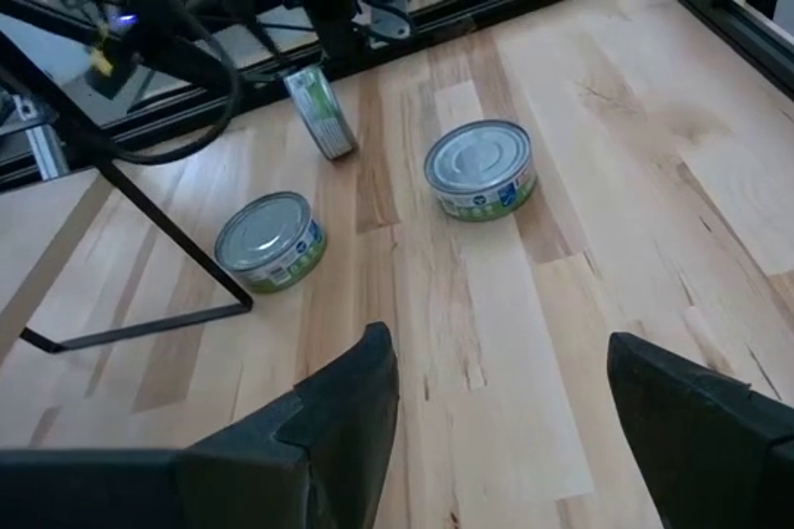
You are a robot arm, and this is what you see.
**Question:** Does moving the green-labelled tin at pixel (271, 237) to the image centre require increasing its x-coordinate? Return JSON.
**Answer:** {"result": "yes"}

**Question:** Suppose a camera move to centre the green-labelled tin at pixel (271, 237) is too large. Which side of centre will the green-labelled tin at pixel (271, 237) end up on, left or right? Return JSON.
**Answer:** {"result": "right"}

